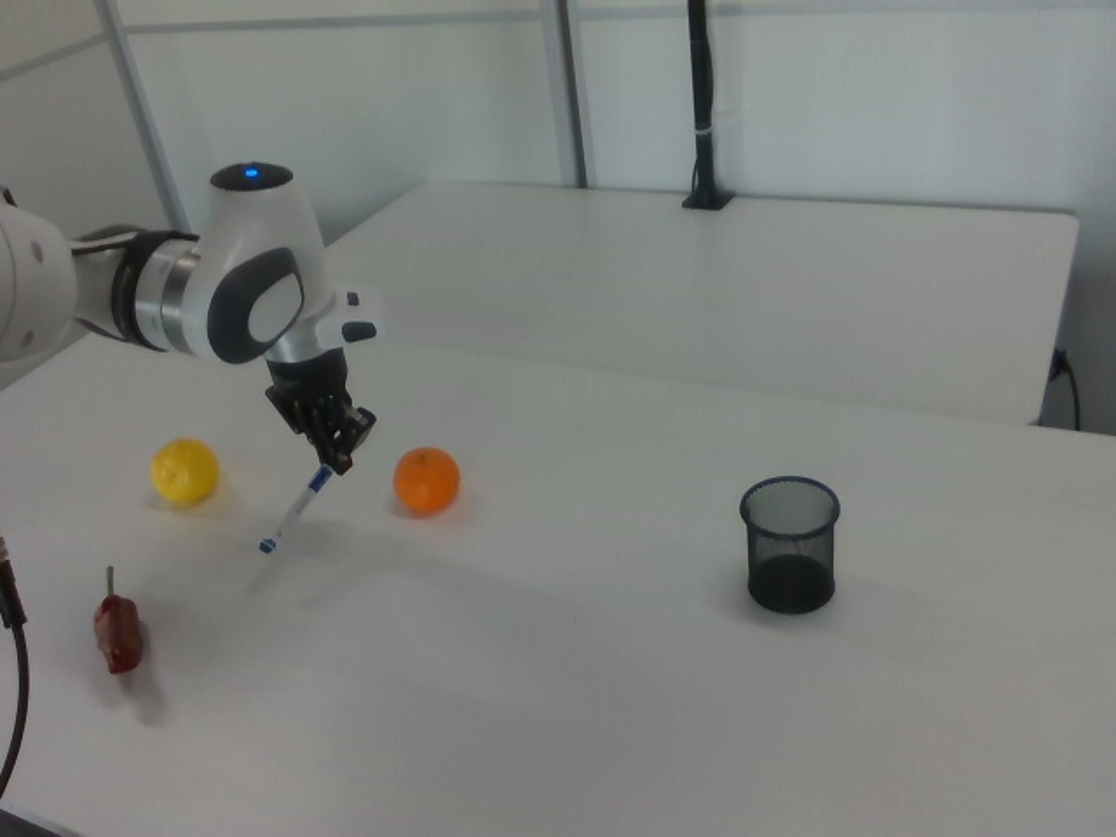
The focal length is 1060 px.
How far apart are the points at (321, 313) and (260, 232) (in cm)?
11.5
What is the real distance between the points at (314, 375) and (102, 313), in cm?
20.7
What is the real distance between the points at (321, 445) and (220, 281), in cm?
31.4
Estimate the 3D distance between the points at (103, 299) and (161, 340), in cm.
5.7
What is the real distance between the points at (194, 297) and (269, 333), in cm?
7.0
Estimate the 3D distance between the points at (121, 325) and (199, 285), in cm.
9.4
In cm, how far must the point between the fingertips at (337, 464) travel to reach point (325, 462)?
1.3
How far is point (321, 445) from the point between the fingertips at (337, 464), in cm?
3.2
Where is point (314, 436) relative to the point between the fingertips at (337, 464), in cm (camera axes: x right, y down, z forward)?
-1.7, -3.1, -3.4
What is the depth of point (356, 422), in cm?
106.9
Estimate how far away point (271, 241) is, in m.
0.906
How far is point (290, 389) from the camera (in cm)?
104.2
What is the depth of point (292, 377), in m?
1.031
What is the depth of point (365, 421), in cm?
107.5
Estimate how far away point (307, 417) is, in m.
1.107
